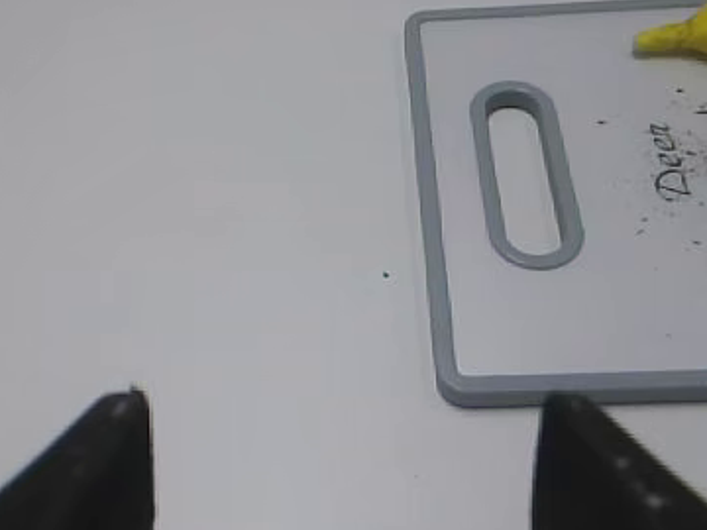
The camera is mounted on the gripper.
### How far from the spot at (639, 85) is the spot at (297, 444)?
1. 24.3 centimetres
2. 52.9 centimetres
1.

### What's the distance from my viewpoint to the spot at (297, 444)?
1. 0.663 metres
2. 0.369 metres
2.

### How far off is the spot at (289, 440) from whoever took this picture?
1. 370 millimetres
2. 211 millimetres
1.

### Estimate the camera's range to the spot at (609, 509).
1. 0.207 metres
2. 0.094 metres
2.

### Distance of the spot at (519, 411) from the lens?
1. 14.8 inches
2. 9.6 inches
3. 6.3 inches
1.

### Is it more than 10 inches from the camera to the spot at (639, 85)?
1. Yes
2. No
1.

